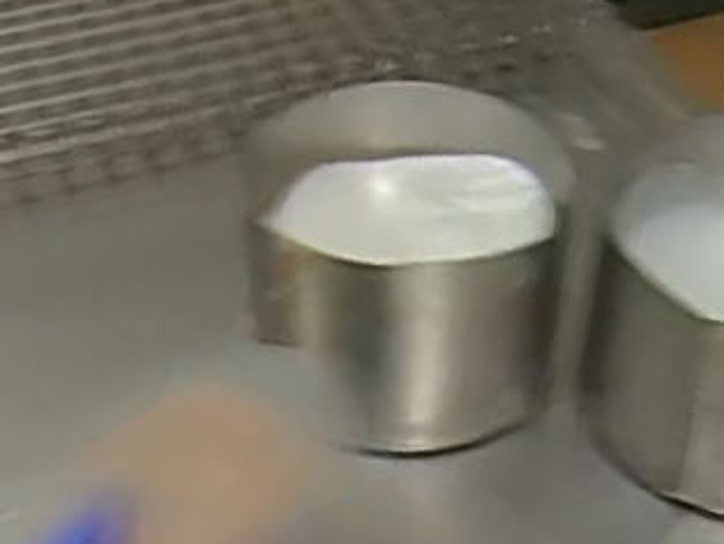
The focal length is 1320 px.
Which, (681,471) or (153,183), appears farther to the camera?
(153,183)

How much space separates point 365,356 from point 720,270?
0.599 ft

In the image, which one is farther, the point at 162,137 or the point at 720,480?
the point at 162,137

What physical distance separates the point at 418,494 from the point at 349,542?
41mm

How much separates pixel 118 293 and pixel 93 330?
2.2cm

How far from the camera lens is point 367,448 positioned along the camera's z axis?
586mm

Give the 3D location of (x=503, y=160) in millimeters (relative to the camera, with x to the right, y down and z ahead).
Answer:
(67, -53, 628)

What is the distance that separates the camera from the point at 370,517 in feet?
1.849

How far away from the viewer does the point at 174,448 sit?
45.7cm

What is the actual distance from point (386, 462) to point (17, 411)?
17.6 cm

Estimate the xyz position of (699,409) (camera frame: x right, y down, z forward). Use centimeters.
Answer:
(13.2, 5.4, 52.4)

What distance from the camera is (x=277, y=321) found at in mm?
569

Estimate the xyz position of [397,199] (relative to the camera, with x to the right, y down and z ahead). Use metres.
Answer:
(0.017, -0.034, 0.621)

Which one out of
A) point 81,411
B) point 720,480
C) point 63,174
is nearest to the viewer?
point 720,480

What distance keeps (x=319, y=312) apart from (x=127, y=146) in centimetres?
24.0

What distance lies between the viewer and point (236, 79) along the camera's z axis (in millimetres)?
809

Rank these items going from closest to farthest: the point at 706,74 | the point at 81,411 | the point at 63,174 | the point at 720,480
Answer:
the point at 720,480 < the point at 81,411 < the point at 63,174 < the point at 706,74

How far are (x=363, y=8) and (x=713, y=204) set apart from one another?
34.8 cm

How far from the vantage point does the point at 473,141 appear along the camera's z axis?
63.1cm

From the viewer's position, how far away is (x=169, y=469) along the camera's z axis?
0.451 m

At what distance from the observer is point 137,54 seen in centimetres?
86.0

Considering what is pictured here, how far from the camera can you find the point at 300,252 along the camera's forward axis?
54.6 centimetres
